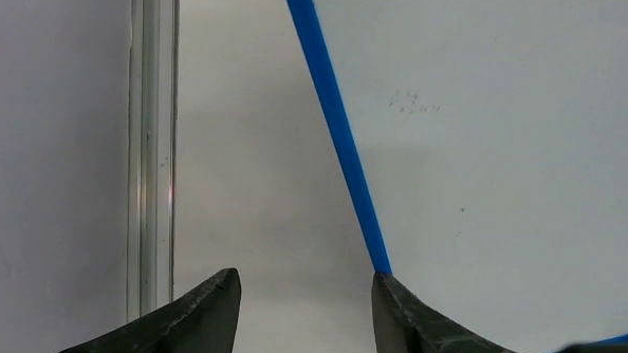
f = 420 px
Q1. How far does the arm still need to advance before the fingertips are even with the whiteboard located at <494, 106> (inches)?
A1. Looks like 4.4 in.

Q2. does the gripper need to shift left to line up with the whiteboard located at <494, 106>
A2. nope

